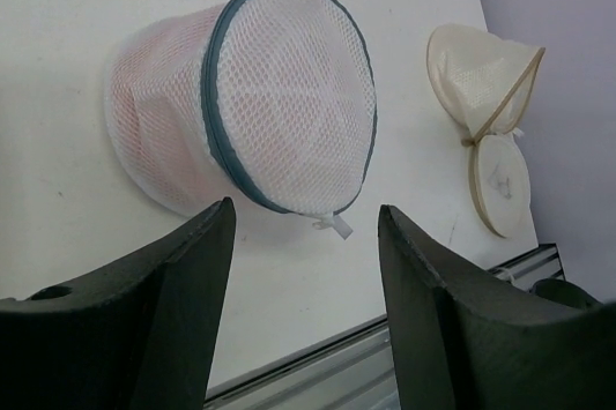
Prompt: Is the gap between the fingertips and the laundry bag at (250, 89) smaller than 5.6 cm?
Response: no

